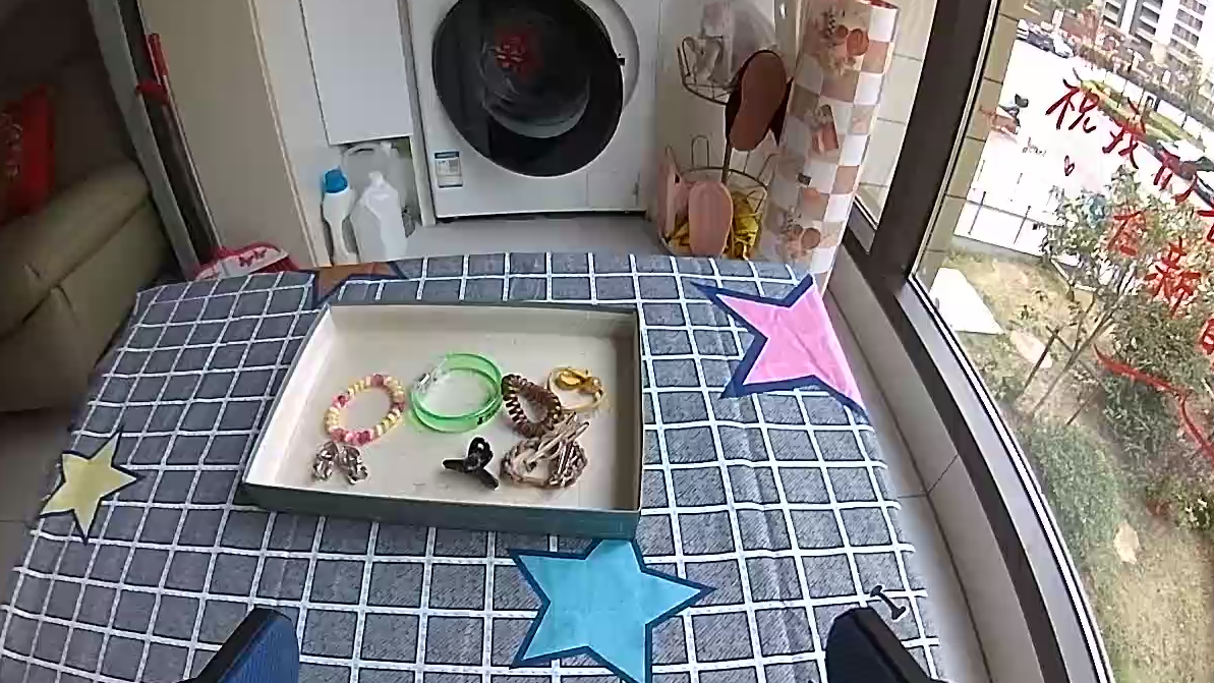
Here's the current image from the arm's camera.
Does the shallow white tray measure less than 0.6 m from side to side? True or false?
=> true
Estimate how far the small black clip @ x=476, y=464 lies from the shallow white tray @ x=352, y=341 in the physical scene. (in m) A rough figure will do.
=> 0.21
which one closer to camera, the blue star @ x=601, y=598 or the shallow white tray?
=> blue star
